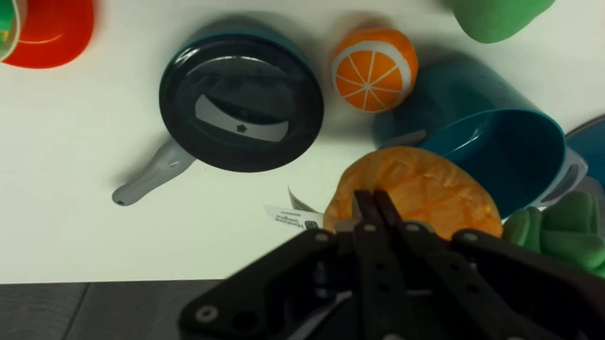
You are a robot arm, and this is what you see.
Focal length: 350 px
- the spot at pixel (336, 294) or the spot at pixel (26, 318) farther away: the spot at pixel (26, 318)
- estimated 3D distance, the spot at pixel (82, 45) to the spot at pixel (185, 326): 21.8 cm
- the spot at pixel (81, 182) vs the spot at pixel (219, 60) farther: the spot at pixel (81, 182)
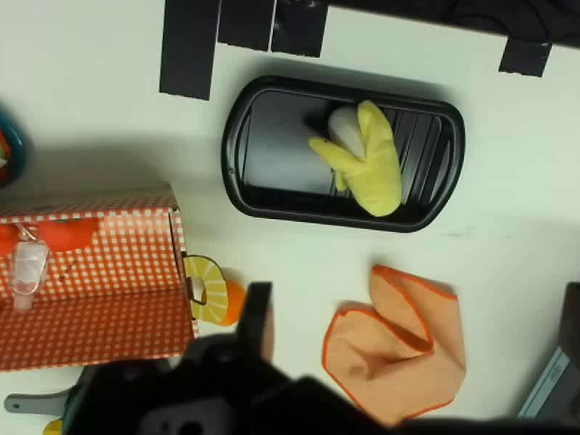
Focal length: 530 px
- the spot at pixel (555, 311) or the spot at pixel (324, 208) farther away: the spot at pixel (555, 311)
- estimated 3D distance, the spot at pixel (342, 248) to the spot at pixel (19, 298): 38.0 cm
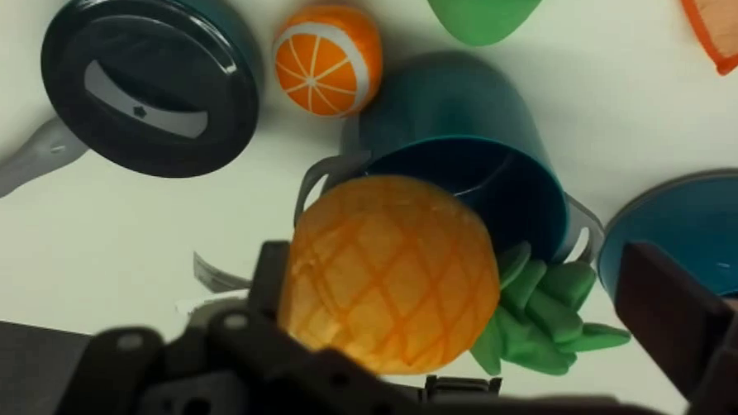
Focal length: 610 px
- the spot at pixel (183, 83) or the spot at pixel (23, 362) farther away: the spot at pixel (23, 362)
- estimated 3D distance, the spot at pixel (502, 264) to the spot at pixel (545, 311): 2.9 cm
